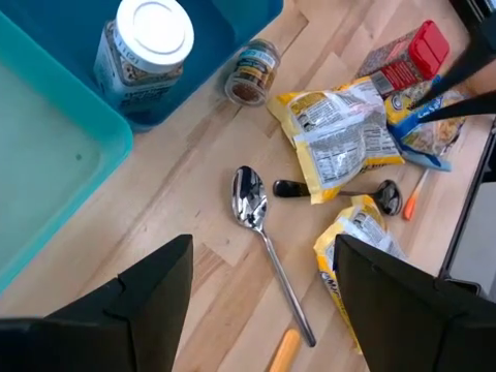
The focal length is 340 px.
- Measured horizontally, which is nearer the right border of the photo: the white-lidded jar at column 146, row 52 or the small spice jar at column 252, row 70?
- The small spice jar
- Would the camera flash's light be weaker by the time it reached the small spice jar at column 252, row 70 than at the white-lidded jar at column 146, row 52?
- Yes
